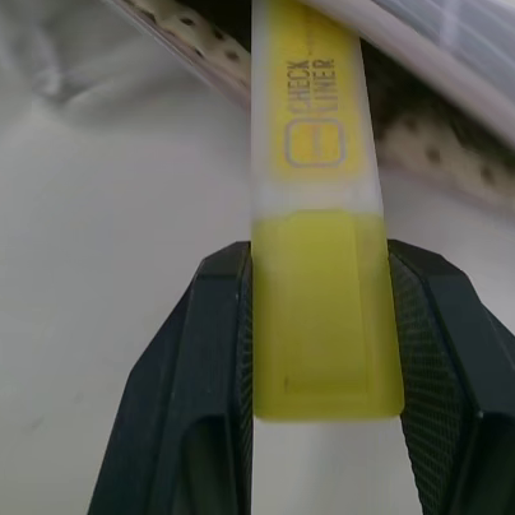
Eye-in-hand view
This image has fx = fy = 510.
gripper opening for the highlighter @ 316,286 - 2.4 centimeters
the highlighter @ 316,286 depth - 8.6 centimeters
